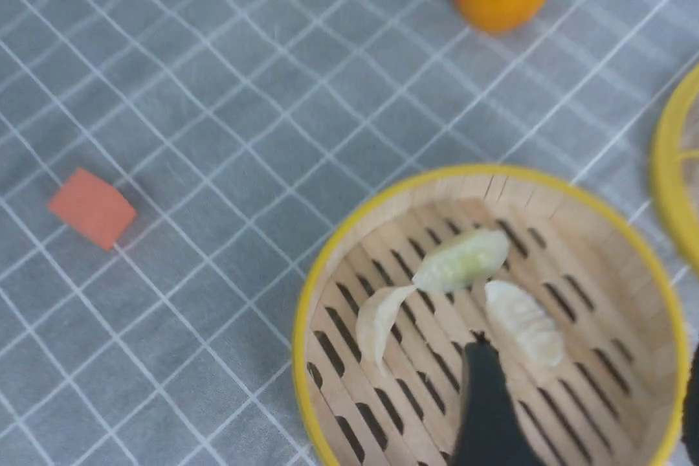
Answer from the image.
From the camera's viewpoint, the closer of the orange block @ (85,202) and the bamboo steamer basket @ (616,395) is the bamboo steamer basket.
